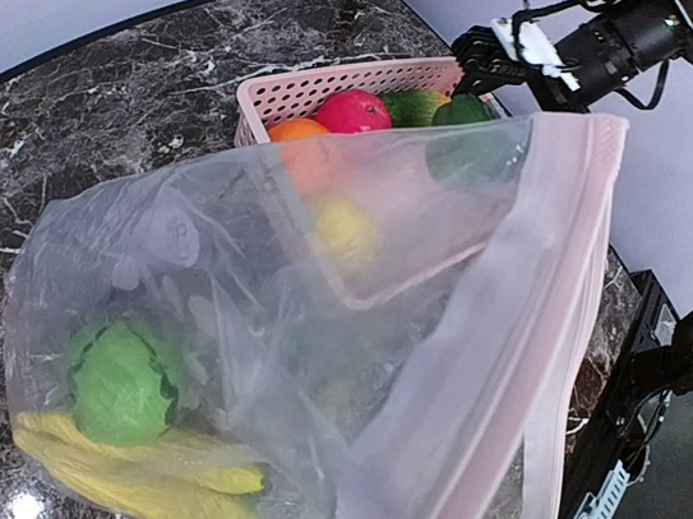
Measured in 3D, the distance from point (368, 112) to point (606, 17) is 22.8 centimetres.
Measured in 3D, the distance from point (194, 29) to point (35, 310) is 34.9 centimetres.
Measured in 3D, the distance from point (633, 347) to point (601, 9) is 48.8 centimetres.
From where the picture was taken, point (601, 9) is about 24.9 centimetres away.
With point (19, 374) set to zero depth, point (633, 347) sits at 28.3 centimetres.
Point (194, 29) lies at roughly 43.7 centimetres from the camera.
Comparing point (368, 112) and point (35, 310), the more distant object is point (368, 112).
